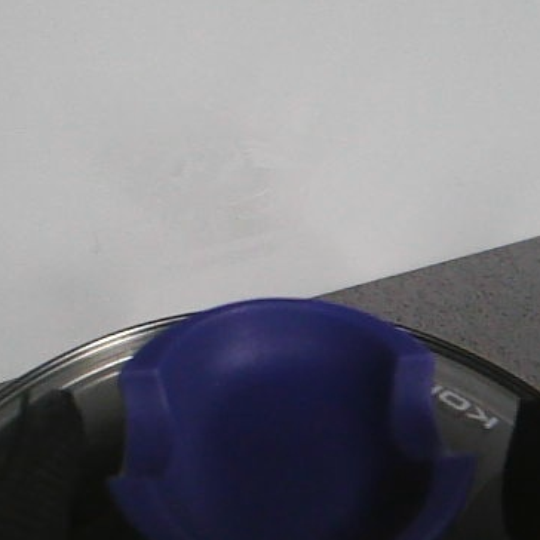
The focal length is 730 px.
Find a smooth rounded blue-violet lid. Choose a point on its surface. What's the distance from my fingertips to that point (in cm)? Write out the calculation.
Where the fingertips would meet: pixel (298, 445), depth ≈ 11.6 cm
Smooth rounded blue-violet lid: pixel (288, 473), depth ≈ 12.5 cm
Ahead = object depth - fingertip depth = 12.5 - 11.6 = 0.9 cm
Right of the fingertips ≈ -0.2 cm
Down from the fingertips ≈ 0.7 cm
Straight-line distance = sqrt(ahead^2 + right^2 + down^2) = sqrt(0.9^2 + (-0.2)^2 + 0.7^2) = 1.2 cm
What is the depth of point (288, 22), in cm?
37.6
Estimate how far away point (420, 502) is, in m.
0.11
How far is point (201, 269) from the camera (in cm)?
42.6
